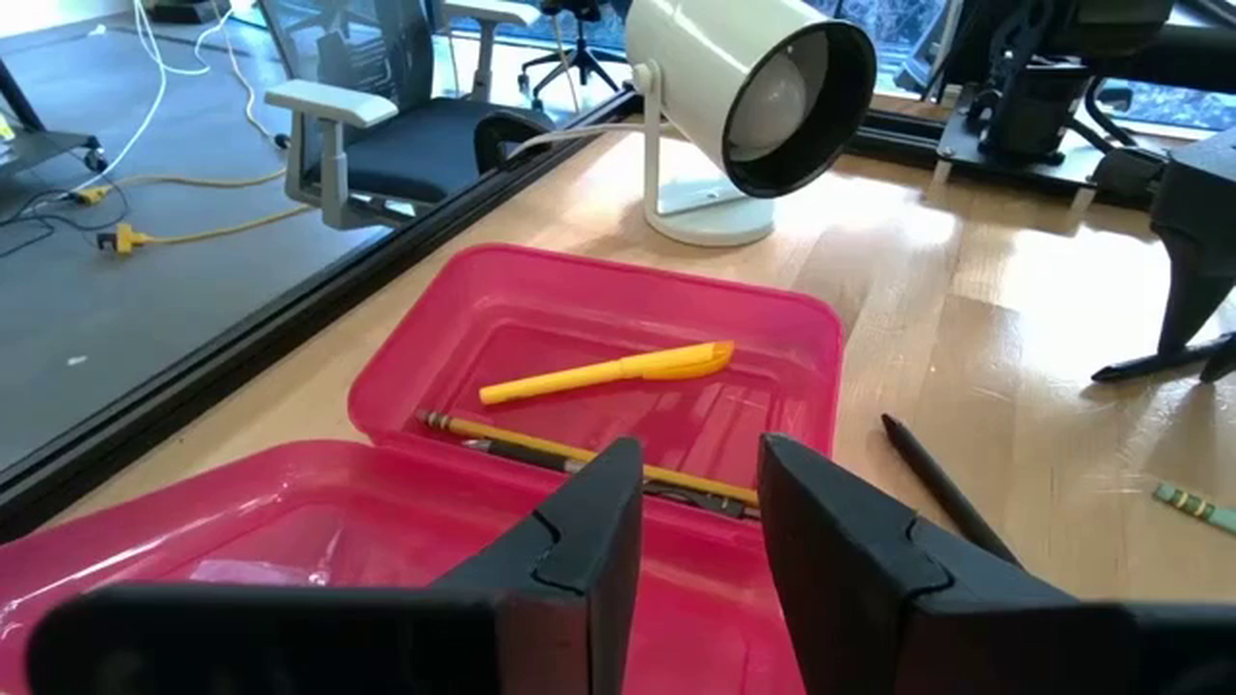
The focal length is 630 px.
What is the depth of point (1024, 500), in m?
0.285
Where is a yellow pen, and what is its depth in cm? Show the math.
Position in the image: (684, 363)
Edge pixels: (482, 398), (731, 355)
Size in the image = sqrt((731 - 482)^2 + (398 - 355)^2) = 253 px
Actual size ≈ 13.4 cm
Depth = focal length * actual size / size in the image = 630 * 13.4 / 253 = 33.4 cm
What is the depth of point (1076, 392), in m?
0.338
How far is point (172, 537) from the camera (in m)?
0.261
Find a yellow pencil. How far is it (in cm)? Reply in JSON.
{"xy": [439, 421], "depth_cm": 31.4}
